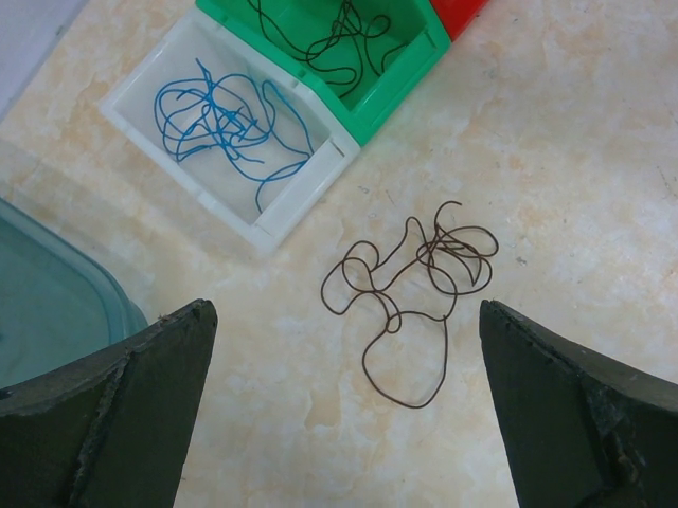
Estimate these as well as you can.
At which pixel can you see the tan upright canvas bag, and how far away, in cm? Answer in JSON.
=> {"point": null, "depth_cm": null}
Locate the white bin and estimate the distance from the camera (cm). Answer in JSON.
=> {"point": [297, 206], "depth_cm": 37.7}
